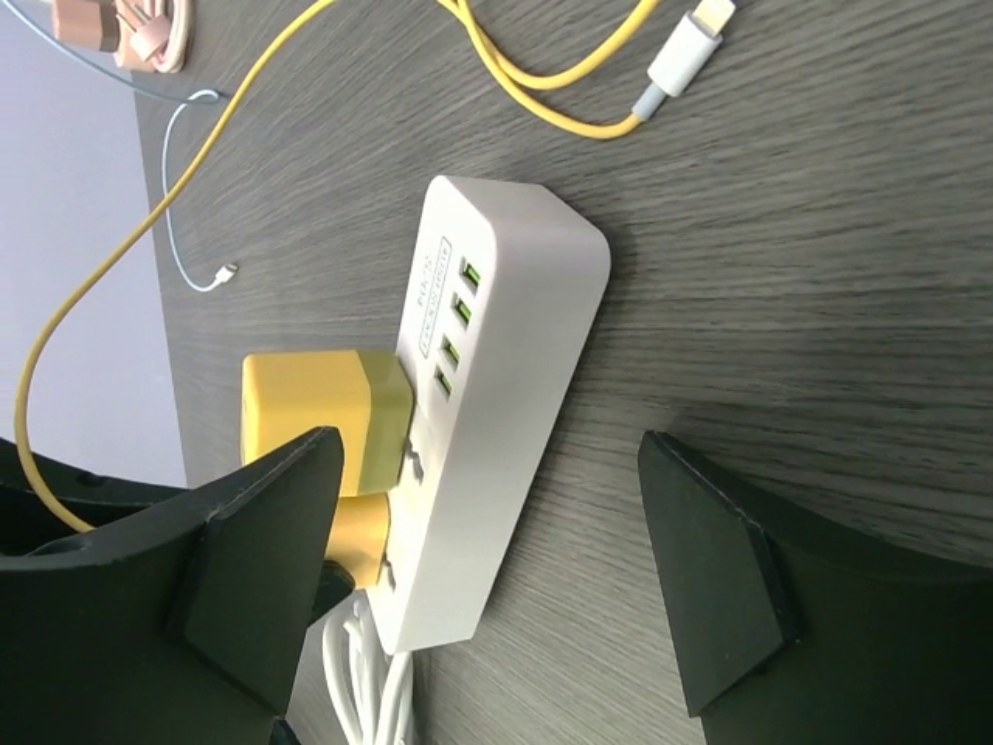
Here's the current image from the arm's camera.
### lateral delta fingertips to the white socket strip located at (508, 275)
Right 5 mm.

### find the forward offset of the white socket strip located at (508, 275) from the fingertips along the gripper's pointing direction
~19 mm.

